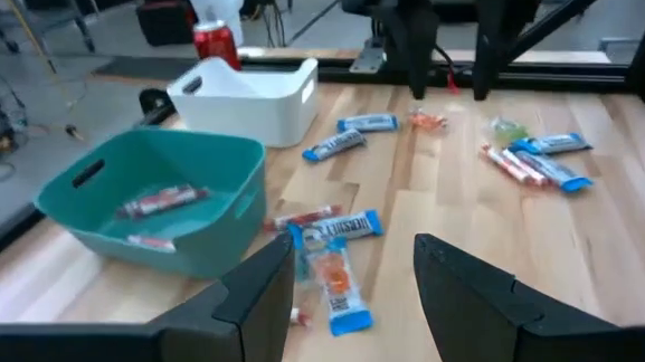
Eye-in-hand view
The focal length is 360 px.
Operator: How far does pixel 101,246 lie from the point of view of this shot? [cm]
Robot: The camera is 34.3 cm from pixel 101,246.
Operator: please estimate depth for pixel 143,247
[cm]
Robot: Pixel 143,247 sits about 30.8 cm away.
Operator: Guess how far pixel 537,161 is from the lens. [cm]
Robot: 41.4 cm, roughly.
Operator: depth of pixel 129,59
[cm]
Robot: About 353.0 cm from the camera.
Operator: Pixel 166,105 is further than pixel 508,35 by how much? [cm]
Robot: Roughly 37.3 cm.
